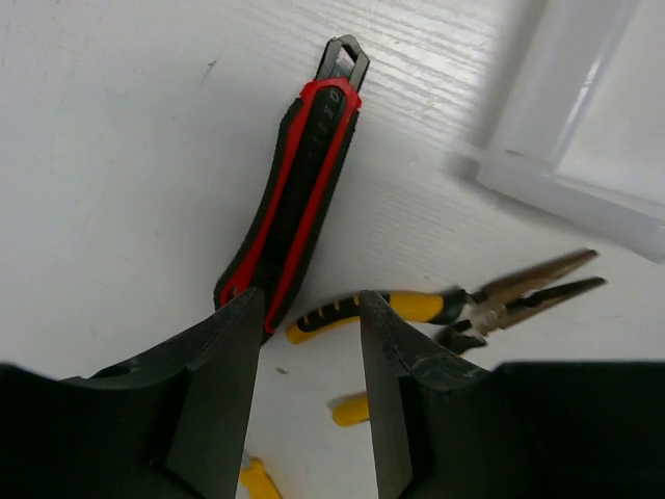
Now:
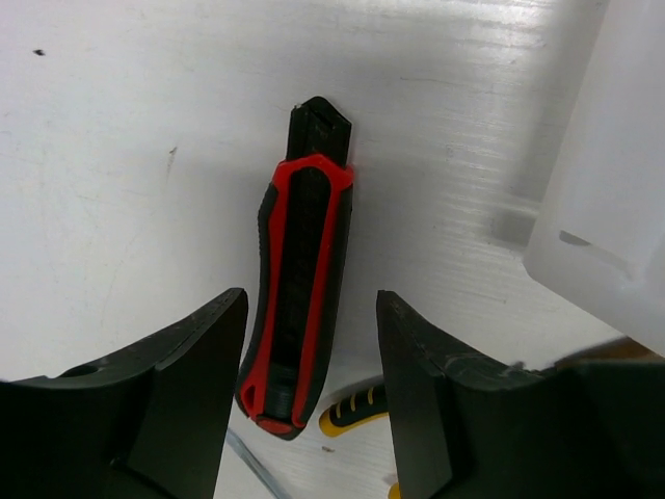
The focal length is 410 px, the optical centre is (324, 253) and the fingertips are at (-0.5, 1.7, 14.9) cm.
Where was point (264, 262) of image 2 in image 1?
[276, 164]
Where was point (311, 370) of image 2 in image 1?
[290, 279]
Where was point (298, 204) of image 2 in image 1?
[316, 118]
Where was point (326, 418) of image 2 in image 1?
[294, 324]
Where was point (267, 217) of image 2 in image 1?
[288, 125]
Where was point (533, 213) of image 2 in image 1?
[481, 158]
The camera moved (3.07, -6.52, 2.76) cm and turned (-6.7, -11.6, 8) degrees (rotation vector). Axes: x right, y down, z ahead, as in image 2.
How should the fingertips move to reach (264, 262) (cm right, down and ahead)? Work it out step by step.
Same point in image 1: (276, 164)
Lens distortion: small
Without the rotation = (276, 164) rotated by (6.7, 11.6, -8) degrees = (343, 115)
Shift in y = 115 − 262 = -147 px
Pixels from centre = 115 − 253 = -138 px
Depth = (focal length × move down − pixels from centre × move ahead) / shift = (410 × (-6.52) − (-138) × 2.76) / (-147) = (-2673.2 − (-380.88)) / (-147) = -2292.32 / (-147) = 15.6 cm
Right of the camera = (x − centre x) × depth / focal length = (264 − 324) × 15.6 / 410 = -2.3 cm
Down from the camera = (y − centre y) × depth / focal length = (262 − 253) × 15.6 / 410 = 0.3 cm
Offset = (right, down, depth) − fingertips = (-2.3, 0.3, 15.6) − (-0.5, 1.7, 14.9) = (-1.8, -1.4, 0.7) cm
Between the fingers? maybe
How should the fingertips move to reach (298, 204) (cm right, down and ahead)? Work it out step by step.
Same point in image 1: (316, 118)
Lens distortion: small
Without the rotation = (316, 118) rotated by (6.7, 11.6, -8) degrees = (378, 57)
Shift in y = 57 − 204 = -147 px
Pixels from centre = 57 − 253 = -196 px
Depth = (focal length × move down − pixels from centre × move ahead) / shift = (410 × (-6.52) − (-196) × 2.76) / (-147) = (-2673.2 − (-540.96)) / (-147) = -2132.24 / (-147) = 14.5 cm
Right of the camera = (x − centre x) × depth / focal length = (298 − 324) × 14.5 / 410 = -0.9 cm
Down from the camera = (y − centre y) × depth / focal length = (204 − 253) × 14.5 / 410 = -1.7 cm
Offset = (right, down, depth) − fingertips = (-0.9, -1.7, 14.5) − (-0.5, 1.7, 14.9) = (-0.4, -3.4, -0.4) cm
Between the fingers? no
